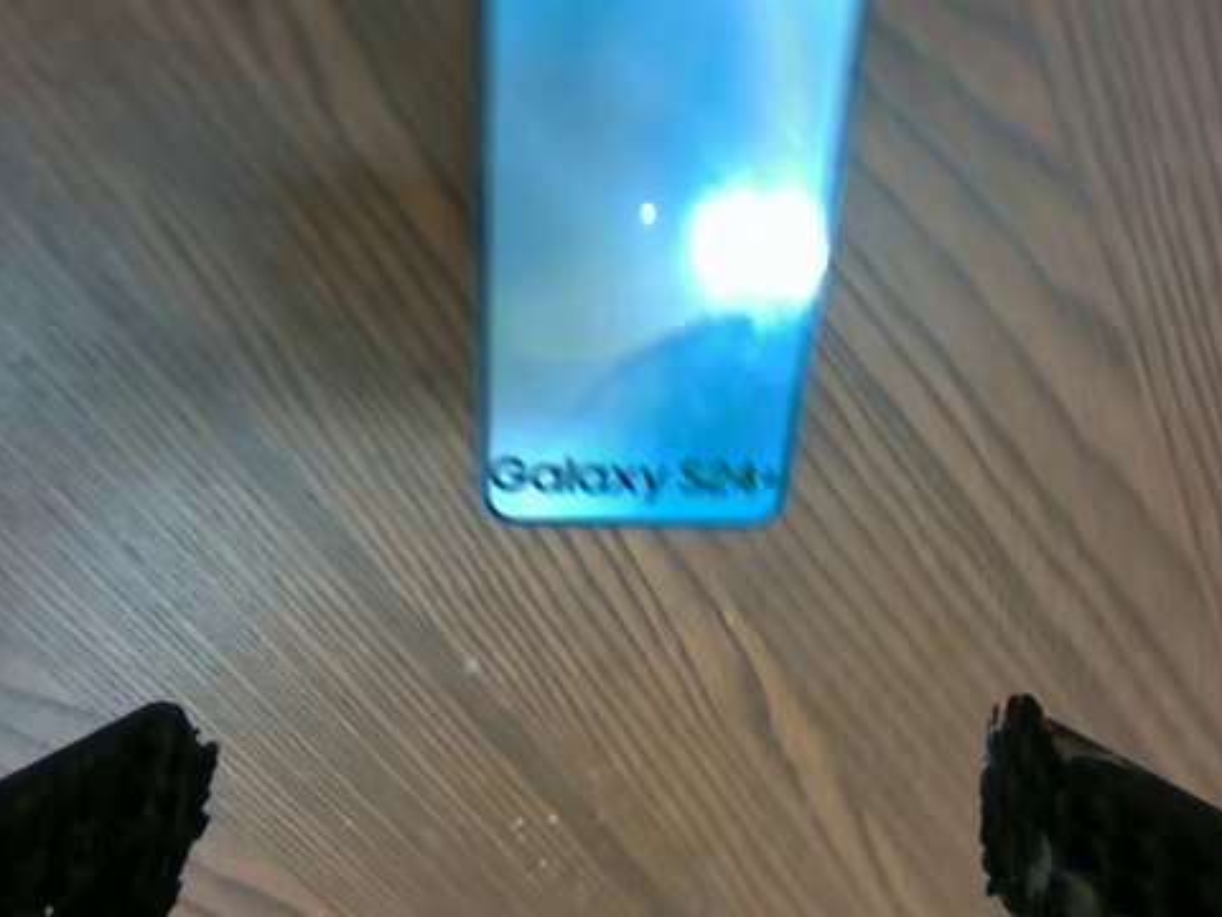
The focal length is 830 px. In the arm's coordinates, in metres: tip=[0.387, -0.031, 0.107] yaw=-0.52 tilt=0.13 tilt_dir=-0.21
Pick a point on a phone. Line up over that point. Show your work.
Phone: pixel (668, 103)
Spot straight below the gripper: (547, 419)
Error right in the picture ~ 0.025 m
Error up in the picture ~ 0.069 m
Picture right, in the arm's axes = (cos(yaw), sin(yaw)) = (cos(-0.52), sin(-0.52)) = (0.868, -0.497)
Picture up, in the arm's axes = (-sin(yaw), cos(yaw)) = (0.497, 0.868)
Move = error right * picture right + error up * picture up = 0.025 * (0.868, -0.497) + 0.069 * (0.497, 0.868) = (0.056, 0.047) m
New position = tip + move = (0.387, -0.031) + (0.056, 0.047) = (0.443, 0.016) m
Length of the move = sqrt(0.056**2 + 0.047**2) = 0.073 m
Lined up already (within 0.02 m)? 0.073 >= 0.02, so no
